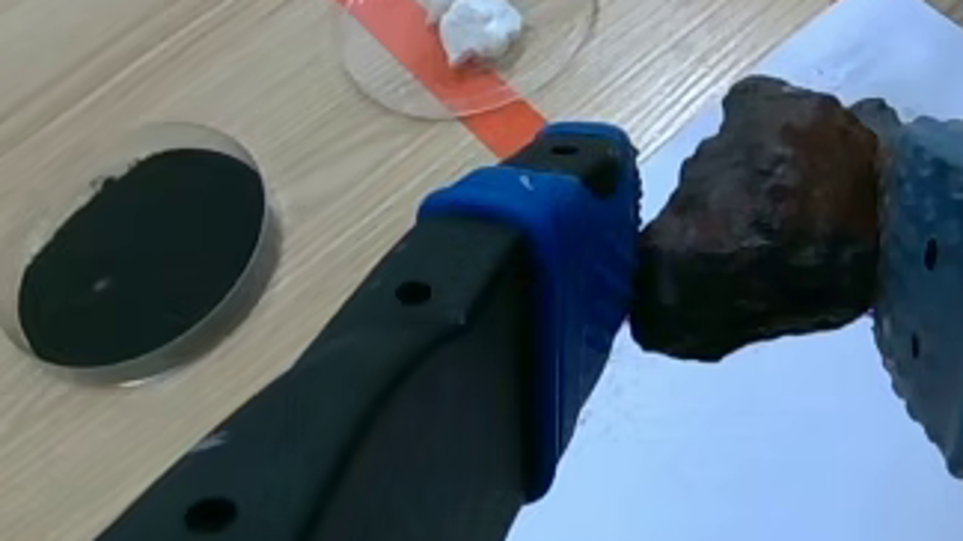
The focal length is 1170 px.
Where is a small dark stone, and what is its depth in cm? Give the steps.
Position in the image: (762, 248)
Opposite edges: (747, 342), (780, 82)
Size in pixels = sqrt((780 - 747)^2 + (342 - 82)^2) = 262 px
Real size: about 3.2 cm
Distance = focal length * real size / size in pixels = 1170 * 3.2 / 262 = 14.3 cm
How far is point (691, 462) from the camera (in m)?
0.306
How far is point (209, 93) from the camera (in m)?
0.406
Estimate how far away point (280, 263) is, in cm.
36.1
